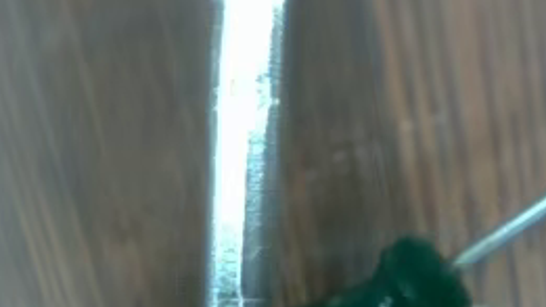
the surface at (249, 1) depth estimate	100 millimetres
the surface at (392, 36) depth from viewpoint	106 millimetres
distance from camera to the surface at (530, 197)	111 millimetres
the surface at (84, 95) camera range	111 millimetres
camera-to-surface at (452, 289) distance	108 millimetres
